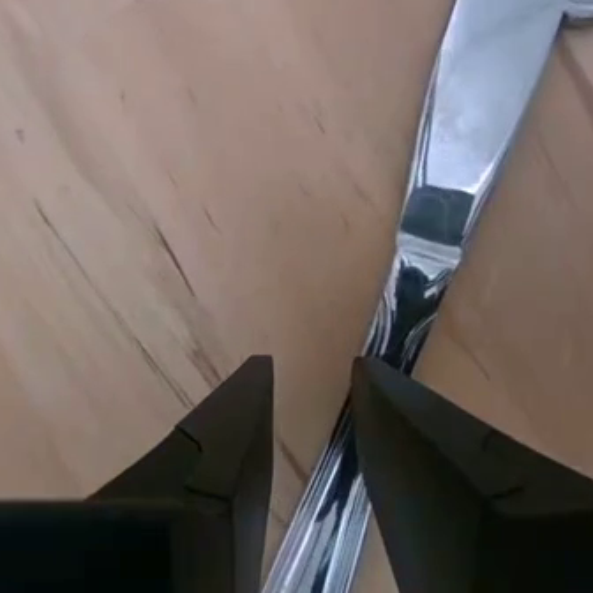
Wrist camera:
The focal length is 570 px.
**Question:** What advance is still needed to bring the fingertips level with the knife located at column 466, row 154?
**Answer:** 0.015 m

